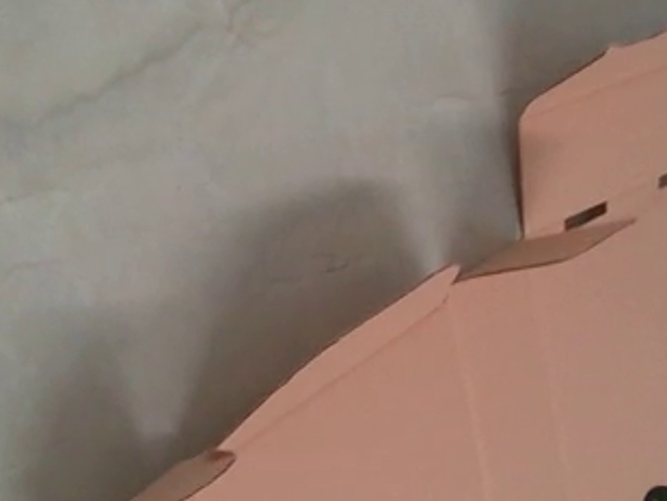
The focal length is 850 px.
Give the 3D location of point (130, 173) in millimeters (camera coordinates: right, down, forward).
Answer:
(-47, -18, 192)

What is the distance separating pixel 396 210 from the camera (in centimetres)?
25.0

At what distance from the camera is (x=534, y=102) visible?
0.269 meters

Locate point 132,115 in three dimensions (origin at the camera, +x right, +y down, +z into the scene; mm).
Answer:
(-46, -31, 191)

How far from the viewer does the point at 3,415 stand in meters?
0.178

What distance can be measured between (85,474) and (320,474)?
7.1 centimetres

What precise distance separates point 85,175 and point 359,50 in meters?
0.088

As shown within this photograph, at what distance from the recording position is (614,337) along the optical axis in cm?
32.0

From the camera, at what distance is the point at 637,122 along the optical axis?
0.975 feet

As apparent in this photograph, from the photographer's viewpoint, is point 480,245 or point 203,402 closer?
point 203,402

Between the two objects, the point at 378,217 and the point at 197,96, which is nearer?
the point at 197,96

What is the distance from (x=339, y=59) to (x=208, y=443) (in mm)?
107

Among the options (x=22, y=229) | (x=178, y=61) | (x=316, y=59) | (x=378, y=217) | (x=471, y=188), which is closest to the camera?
(x=22, y=229)

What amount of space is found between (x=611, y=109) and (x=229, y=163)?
0.143m

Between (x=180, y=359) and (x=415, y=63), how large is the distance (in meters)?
0.110

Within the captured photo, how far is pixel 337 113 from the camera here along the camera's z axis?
0.759 ft

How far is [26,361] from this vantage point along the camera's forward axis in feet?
0.593

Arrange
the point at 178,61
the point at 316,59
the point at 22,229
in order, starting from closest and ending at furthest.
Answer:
the point at 22,229
the point at 178,61
the point at 316,59

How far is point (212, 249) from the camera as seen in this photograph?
0.210m

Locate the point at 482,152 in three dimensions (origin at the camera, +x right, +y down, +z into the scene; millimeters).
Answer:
(46, -31, 272)

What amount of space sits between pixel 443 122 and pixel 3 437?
0.504 ft

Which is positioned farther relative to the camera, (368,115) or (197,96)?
(368,115)

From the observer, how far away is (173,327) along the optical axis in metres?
0.204
